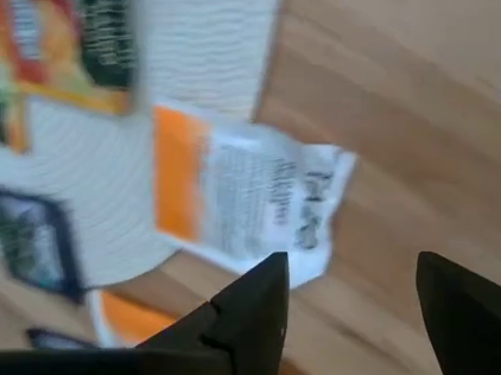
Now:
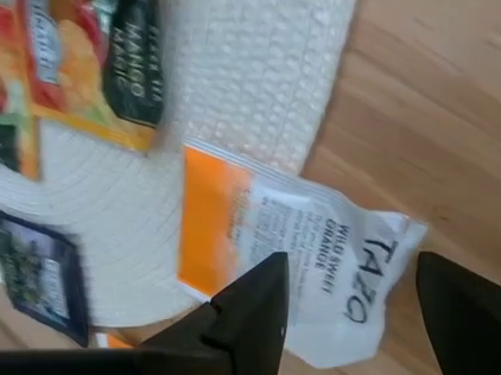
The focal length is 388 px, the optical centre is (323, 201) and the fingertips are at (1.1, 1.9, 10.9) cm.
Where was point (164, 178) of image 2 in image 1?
[138, 137]
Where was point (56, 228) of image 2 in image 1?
[46, 197]
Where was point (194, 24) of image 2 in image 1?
out of view
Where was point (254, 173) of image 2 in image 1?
[213, 124]
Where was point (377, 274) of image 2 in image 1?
[320, 202]
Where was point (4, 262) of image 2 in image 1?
[2, 235]
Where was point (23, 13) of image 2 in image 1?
out of view
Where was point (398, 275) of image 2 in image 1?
[338, 201]
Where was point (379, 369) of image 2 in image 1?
[325, 287]
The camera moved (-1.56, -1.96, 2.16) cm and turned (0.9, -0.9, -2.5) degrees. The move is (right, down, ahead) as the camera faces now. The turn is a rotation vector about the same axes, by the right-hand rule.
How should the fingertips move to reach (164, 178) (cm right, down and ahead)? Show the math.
In image 1: (138, 137)
Lens distortion: small
Without the rotation = (138, 137) rotated by (-0.9, 0.9, 2.5) degrees = (149, 136)
Disparity in y = 136 - 178 = -42 px
Pixels from centre = 136 - 201 = -65 px
Depth = (focal length * move down - pixels from centre * move ahead) / disparity = (388 * (-1.96) - (-65) * 2.16) / (-42) = (-760.48 - (-140.4)) / (-42) = -620.08 / (-42) = 14.8 cm
Right of the camera = (x - centre x) * depth / focal length = (164 - 323) * 14.8 / 388 = -6.1 cm
Down from the camera = (y - centre y) * depth / focal length = (178 - 201) * 14.8 / 388 = -0.9 cm
Offset = (right, down, depth) - fingertips = (-6.1, -0.9, 14.8) - (1.1, 1.9, 10.9) = (-7.2, -2.8, 3.9) cm
Would closing now pinch that exact spot? no
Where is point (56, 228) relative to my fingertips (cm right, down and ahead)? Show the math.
In image 1: (46, 197)
Lens distortion: small
Without the rotation = (46, 197) rotated by (-0.9, 0.9, 2.5) degrees = (55, 191)
Disparity in y = 191 - 228 = -37 px
Pixels from centre = 191 - 201 = -10 px
Depth = (focal length * move down - pixels from centre * move ahead) / disparity = (388 * (-1.96) - (-10) * 2.16) / (-37) = (-760.48 - (-21.6)) / (-37) = -738.88 / (-37) = 20.0 cm
Right of the camera ≈ -14.0 cm
Down from the camera ≈ 1.4 cm
Offset = (right, down, depth) - fingertips = (-14.0, 1.4, 20.0) - (1.1, 1.9, 10.9) = (-15.1, -0.5, 9.1) cm
Would closing now pinch that exact spot? no
